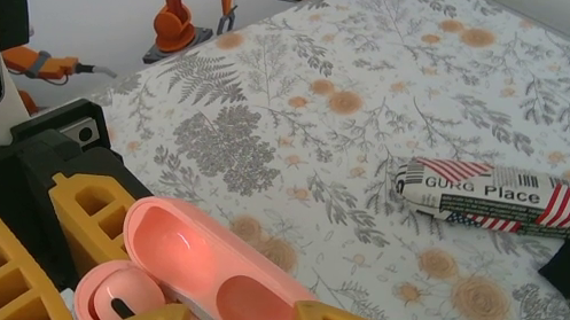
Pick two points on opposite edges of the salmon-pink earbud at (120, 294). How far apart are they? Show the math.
Real size ≈ 1.6 cm
Endpoints: (91, 305), (155, 283)
Apparent size = √((155 - 91)² + (305 - 283)²) = 68 px
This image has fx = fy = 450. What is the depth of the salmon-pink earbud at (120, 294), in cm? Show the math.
Depth = focal length × real size / apparent size = 450 × 1.6 / 68 = 10.6 cm
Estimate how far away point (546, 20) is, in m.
0.618
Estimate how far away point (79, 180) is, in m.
0.144
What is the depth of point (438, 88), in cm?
52.5
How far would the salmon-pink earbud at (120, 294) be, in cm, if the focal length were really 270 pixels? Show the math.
Depth = focal length × real size / apparent size = 270 × 1.6 / 68 = 6.4 cm
